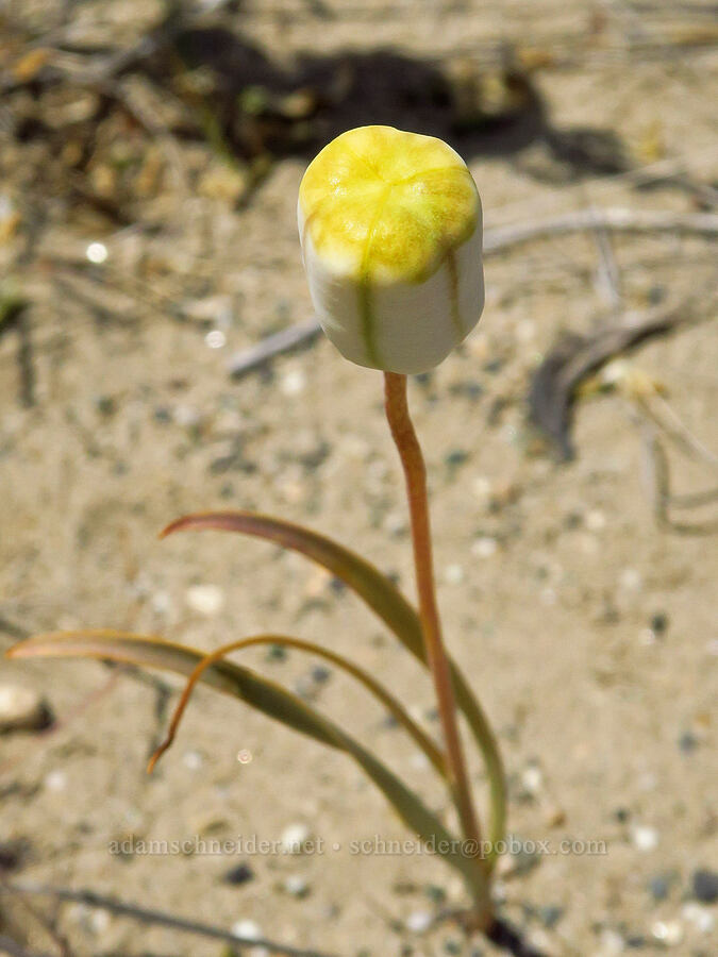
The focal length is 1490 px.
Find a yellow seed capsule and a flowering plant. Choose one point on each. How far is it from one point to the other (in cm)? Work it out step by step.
Yellow seed capsule: at (391, 248), depth ~ 12.2 cm
Flowering plant: at (398, 331), depth ~ 12.9 cm
Gap across the image ~ 0.6 cm
Depth gap = 12.9 - 12.2 = 0.7 cm
Distance = sqrt(gap across the image**2 + depth gap**2) = sqrt(0.6**2 + 0.7**2) = 0.9 cm
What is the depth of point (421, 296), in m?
0.125
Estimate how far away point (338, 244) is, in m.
0.124
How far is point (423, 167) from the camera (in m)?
0.126
